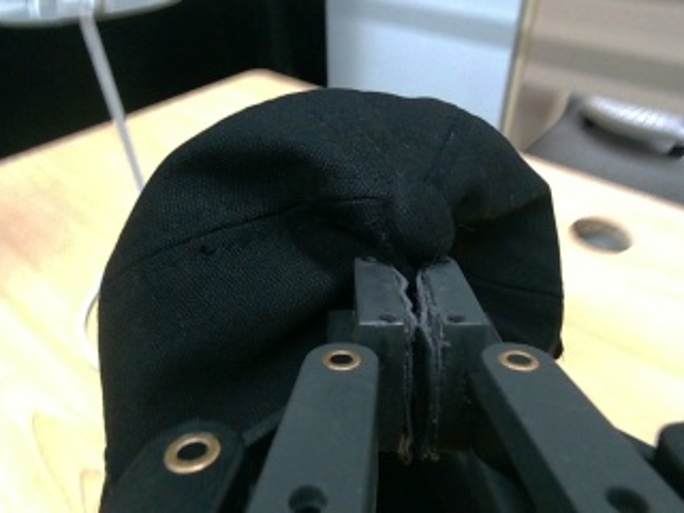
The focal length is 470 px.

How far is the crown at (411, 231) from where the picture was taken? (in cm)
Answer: Around 10.0 centimetres.
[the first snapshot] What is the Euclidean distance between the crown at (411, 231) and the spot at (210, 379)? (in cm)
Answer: 5.2 centimetres or so.
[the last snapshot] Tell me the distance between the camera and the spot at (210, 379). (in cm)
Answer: It's 9.7 centimetres away.
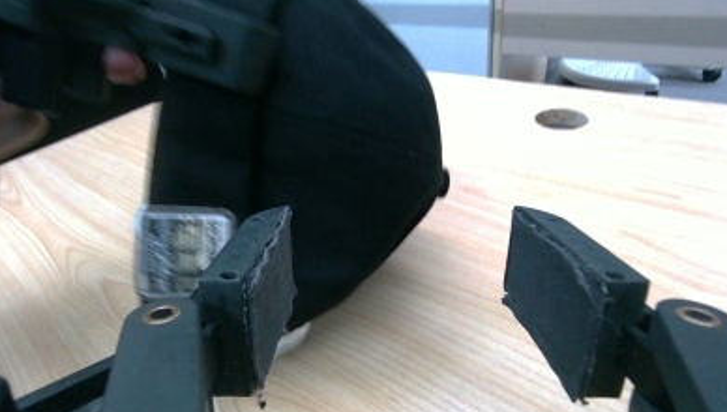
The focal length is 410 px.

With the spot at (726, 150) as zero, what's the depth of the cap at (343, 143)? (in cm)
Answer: Just about -16.2 centimetres.
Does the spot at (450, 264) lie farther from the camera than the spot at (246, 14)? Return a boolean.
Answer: true
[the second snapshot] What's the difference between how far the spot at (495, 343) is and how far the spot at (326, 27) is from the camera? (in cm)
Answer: About 5.5 centimetres further away.
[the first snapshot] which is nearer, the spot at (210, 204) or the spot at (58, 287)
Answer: Closer: the spot at (210, 204)
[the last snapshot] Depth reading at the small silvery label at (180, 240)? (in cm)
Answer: Roughly 15.0 centimetres from the viewpoint.
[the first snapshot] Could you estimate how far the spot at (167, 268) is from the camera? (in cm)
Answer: 9.7 centimetres or so.
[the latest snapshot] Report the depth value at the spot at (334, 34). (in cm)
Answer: Depth: 16.1 centimetres.
